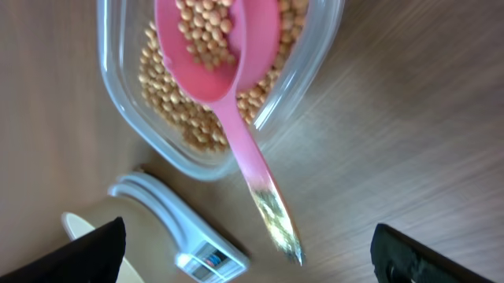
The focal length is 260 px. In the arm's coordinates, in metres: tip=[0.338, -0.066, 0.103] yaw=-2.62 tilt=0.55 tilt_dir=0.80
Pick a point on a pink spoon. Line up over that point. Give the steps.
Pink spoon: at (210, 86)
Spot straight below the gripper: (334, 114)
Error right in the picture: about -0.060 m
Error up in the picture: about 0.028 m
Picture right, in the arm's axes = (cos(yaw), sin(yaw)) = (cos(-2.62), sin(-2.62)) = (-0.867, -0.498)
Picture up, in the arm's axes = (-sin(yaw), cos(yaw)) = (0.498, -0.867)
Move = error right * picture right + error up * picture up = -0.060 * (-0.867, -0.498) + 0.028 * (0.498, -0.867) = (0.066, 0.006) m
New position = tip + move = (0.338, -0.066) + (0.066, 0.006) = (0.404, -0.060) m
Distance to move = sqrt(0.066^2 + 0.006^2) = 0.066 m
Already lined up (within 0.02 m)? 0.066 >= 0.02, so no
